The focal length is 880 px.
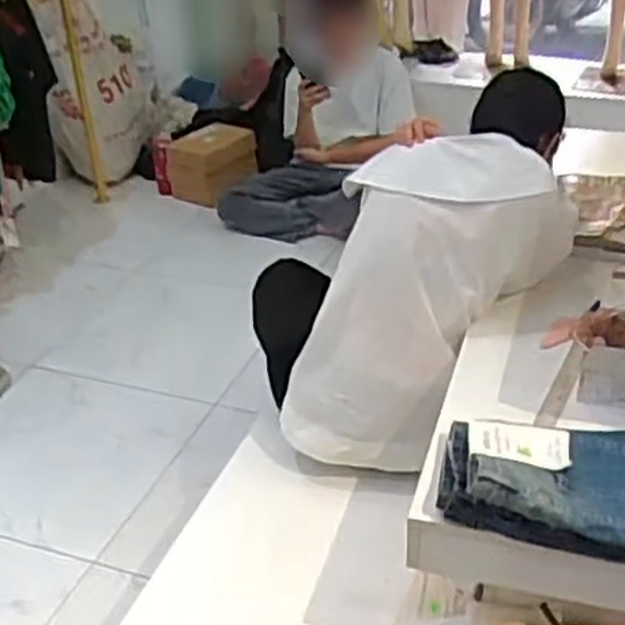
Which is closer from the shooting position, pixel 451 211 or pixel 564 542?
pixel 564 542

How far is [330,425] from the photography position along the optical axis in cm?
156.5

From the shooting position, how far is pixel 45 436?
2.218 m

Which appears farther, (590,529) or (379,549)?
(379,549)

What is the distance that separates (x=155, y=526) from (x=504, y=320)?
900 mm

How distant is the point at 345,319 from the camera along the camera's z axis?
1.457 metres

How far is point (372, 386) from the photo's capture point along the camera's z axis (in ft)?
4.927

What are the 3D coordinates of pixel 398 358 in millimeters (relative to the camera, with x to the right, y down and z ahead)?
(147, 81, 1493)

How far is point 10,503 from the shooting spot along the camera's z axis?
2.106 metres

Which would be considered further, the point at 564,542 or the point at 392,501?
the point at 392,501

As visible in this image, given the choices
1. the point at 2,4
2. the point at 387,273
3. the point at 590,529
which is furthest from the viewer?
the point at 2,4

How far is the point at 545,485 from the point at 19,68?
206.0 cm

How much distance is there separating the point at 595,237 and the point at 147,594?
3.417 feet

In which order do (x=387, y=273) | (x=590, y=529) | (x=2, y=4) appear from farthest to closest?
(x=2, y=4) > (x=387, y=273) > (x=590, y=529)

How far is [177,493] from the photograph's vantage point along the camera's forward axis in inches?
78.92

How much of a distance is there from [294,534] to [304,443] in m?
0.170

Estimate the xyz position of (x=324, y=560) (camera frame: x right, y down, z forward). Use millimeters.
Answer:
(21, 411, 1426)

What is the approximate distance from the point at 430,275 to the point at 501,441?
412mm

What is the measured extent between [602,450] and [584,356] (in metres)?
0.178

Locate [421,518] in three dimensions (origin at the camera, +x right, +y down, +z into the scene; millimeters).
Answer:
(143, 270, 1131)

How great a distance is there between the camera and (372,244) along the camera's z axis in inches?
57.21

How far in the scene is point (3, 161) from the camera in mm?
2637

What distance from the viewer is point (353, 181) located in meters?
1.605
